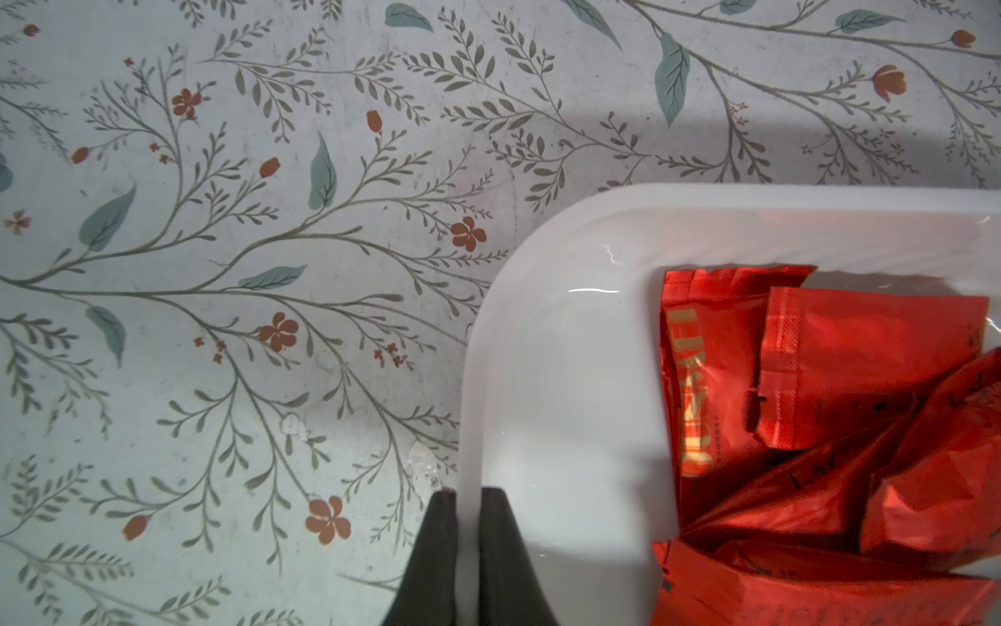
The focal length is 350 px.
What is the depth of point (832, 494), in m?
0.115
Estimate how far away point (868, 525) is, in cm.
11.1
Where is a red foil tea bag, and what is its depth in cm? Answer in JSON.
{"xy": [856, 353], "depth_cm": 11.9}
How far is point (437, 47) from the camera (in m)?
0.159
